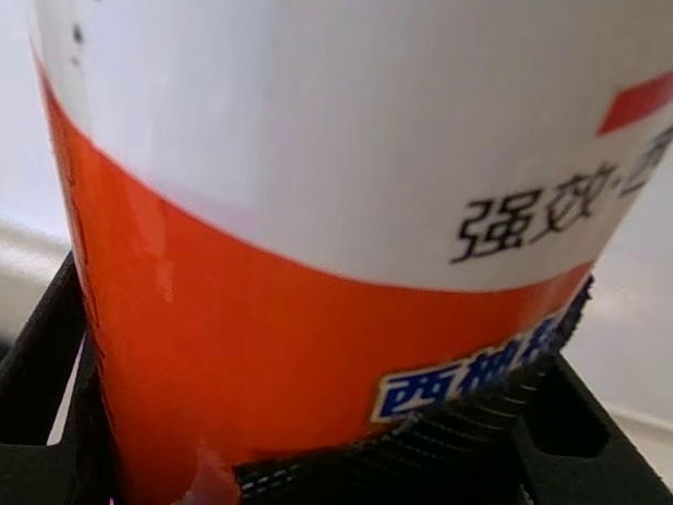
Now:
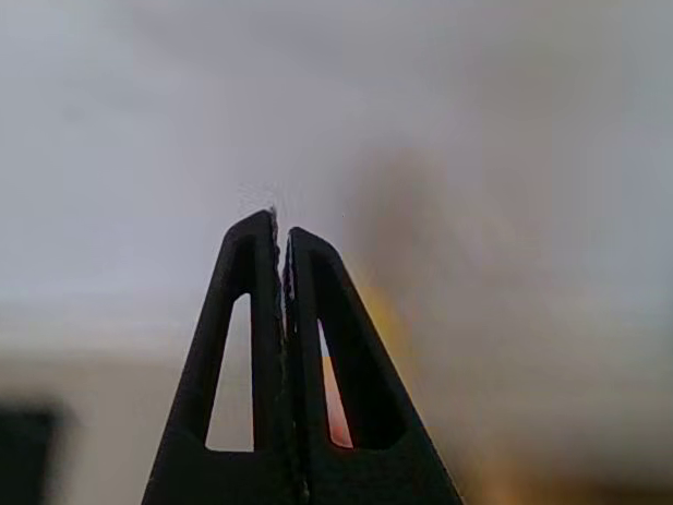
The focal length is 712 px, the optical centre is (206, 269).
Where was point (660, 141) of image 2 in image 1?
out of view
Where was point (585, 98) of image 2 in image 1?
out of view
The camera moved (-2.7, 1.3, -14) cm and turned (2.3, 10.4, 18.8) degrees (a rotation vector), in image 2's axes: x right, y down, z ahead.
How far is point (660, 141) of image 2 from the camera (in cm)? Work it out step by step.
Same point in image 1: out of view, so can't triangulate
Depth by eye ≈ 45.1 cm
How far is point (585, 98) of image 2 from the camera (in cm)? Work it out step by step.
Same point in image 1: out of view, so can't triangulate
Depth by eye ≈ 43.6 cm
